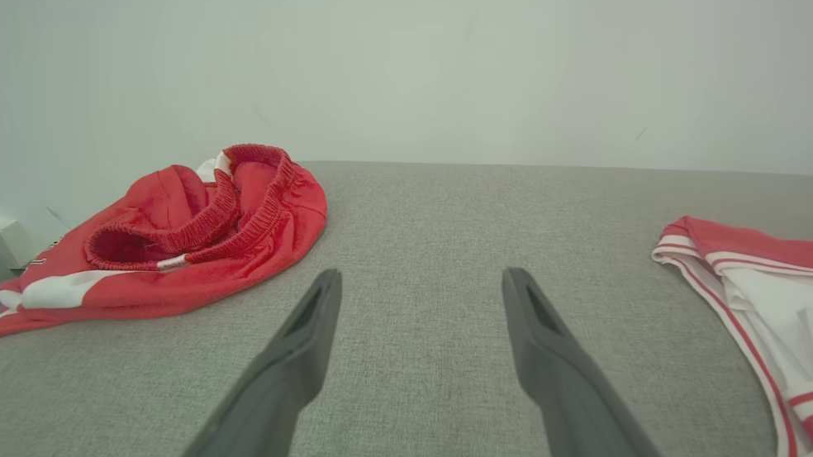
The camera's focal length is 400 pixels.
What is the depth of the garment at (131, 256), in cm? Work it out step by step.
True size ≈ 24.7 cm
Endpoints: (2, 306), (319, 186)
Apparent size = √((319 - 2)² + (306 - 186)²) = 339 px
Depth = focal length · true size / apparent size = 400 · 24.7 / 339 = 29.1 cm
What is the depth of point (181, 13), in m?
0.554
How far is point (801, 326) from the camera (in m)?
0.214
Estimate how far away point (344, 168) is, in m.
0.463
